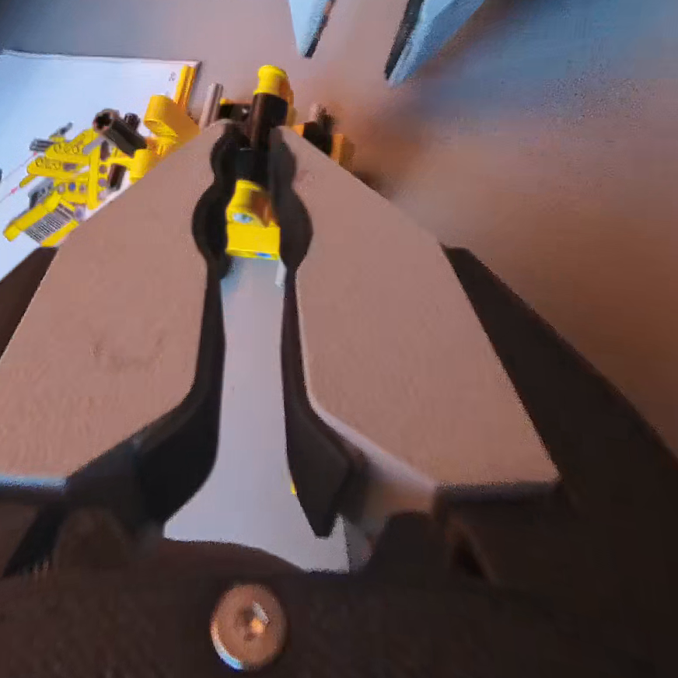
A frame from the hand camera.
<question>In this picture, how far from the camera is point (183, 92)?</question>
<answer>It's 19.7cm away.</answer>
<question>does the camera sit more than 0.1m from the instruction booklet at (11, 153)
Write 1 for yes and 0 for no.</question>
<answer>1</answer>
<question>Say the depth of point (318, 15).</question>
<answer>It's about 14.6cm away.</answer>
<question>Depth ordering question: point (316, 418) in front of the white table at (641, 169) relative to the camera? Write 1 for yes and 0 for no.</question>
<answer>1</answer>
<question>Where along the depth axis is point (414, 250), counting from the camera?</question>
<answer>Roughly 9.7cm.</answer>
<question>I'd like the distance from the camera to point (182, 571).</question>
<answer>Approximately 17.3cm.</answer>
